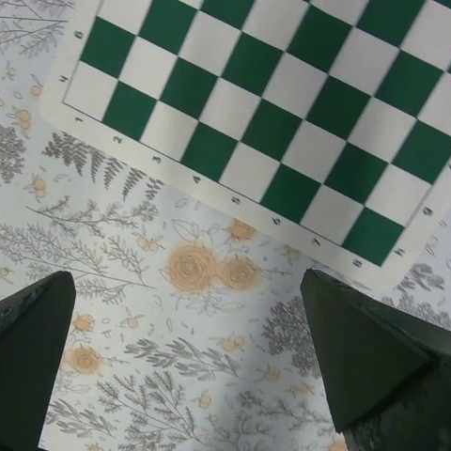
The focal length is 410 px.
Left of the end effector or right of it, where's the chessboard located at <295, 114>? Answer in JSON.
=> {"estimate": "right"}
